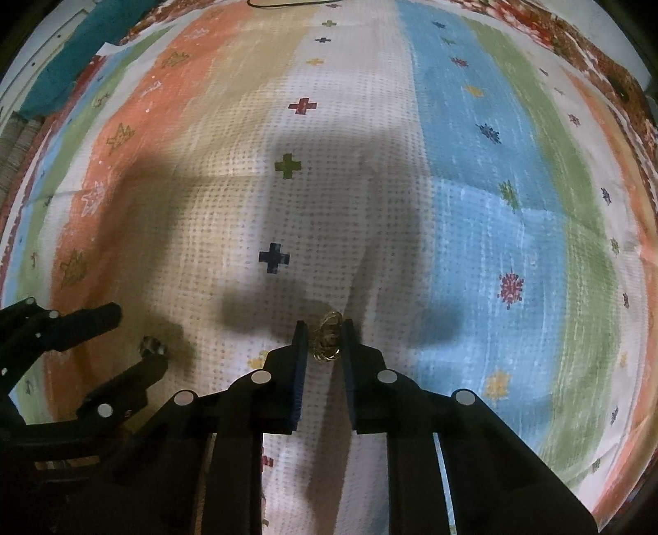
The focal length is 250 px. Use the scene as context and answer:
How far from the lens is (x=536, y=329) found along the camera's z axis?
0.114m

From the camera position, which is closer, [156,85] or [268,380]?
[268,380]

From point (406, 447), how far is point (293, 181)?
0.443 feet

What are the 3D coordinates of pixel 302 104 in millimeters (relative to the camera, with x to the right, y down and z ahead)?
(-18, -116, 151)

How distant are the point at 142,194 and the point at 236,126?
0.086 meters

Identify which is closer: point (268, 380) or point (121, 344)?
point (268, 380)

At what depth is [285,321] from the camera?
0.403 feet

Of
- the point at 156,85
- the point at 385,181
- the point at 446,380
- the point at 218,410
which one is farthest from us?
the point at 156,85

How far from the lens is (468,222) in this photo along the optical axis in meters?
0.126

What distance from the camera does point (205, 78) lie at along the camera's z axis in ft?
0.551

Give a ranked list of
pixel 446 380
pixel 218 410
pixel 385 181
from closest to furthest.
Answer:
pixel 218 410 < pixel 446 380 < pixel 385 181

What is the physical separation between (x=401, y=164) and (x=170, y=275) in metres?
0.152

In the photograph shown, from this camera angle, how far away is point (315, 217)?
0.133 m

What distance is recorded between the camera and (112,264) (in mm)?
134

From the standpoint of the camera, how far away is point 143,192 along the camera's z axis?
0.475 ft

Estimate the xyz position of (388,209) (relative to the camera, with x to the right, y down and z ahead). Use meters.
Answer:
(0.032, -0.031, 0.128)

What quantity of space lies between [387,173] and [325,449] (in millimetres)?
153

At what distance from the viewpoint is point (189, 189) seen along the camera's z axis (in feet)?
0.465

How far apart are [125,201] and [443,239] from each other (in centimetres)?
22.1

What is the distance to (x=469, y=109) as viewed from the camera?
0.484 ft

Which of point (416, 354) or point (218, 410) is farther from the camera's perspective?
point (416, 354)

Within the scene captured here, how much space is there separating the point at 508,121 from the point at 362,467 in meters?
0.268

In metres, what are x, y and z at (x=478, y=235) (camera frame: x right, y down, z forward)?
(0.085, -0.019, 0.124)
